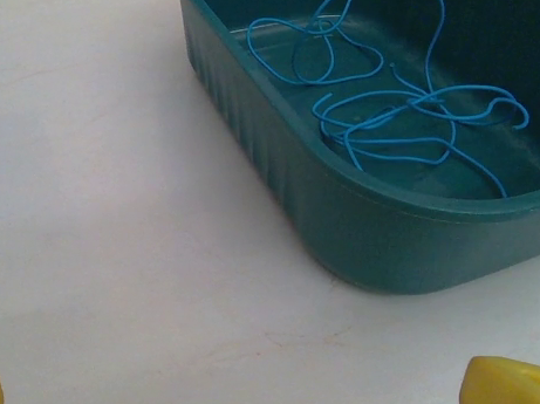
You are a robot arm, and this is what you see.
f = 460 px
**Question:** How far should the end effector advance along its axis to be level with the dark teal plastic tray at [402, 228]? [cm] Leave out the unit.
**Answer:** 5.4

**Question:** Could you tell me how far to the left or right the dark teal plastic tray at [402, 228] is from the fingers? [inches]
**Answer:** 2.1 right

